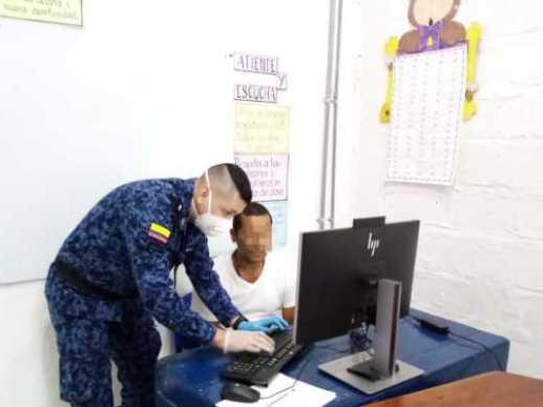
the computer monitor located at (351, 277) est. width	0.51 meters
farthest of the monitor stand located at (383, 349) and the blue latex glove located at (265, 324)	the blue latex glove
